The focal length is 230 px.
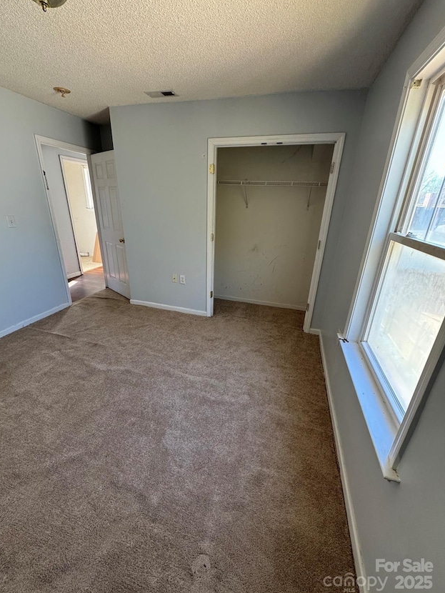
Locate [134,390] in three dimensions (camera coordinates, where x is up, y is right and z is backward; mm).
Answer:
(-760, -709, -1884)

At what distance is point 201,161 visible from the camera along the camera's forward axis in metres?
2.54

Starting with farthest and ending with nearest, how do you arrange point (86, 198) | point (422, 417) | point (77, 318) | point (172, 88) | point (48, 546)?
1. point (86, 198)
2. point (77, 318)
3. point (172, 88)
4. point (48, 546)
5. point (422, 417)

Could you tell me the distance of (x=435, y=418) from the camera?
0.69 meters

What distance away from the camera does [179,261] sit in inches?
118

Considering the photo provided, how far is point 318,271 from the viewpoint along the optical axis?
8.36ft

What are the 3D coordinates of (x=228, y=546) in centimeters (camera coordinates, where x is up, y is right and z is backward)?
(-111, 3, -104)

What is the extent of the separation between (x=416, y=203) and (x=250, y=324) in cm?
208

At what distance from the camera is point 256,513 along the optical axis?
1155mm

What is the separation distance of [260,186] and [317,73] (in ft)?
4.51

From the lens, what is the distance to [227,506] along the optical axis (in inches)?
46.3

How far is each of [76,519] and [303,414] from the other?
1442 mm

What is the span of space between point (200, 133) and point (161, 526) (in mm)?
3098

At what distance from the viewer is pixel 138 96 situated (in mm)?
2326

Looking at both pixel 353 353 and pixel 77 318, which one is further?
pixel 77 318

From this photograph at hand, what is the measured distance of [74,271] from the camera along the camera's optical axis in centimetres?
452

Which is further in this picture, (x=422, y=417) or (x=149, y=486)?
(x=149, y=486)

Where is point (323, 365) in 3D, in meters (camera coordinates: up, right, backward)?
(-0.65, 0.96, -2.22)

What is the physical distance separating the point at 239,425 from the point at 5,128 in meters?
3.48

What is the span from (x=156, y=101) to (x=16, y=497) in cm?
331

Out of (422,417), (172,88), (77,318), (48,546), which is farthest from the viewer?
(77,318)

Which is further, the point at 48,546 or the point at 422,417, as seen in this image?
the point at 48,546

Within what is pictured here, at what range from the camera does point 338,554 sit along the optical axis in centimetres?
103
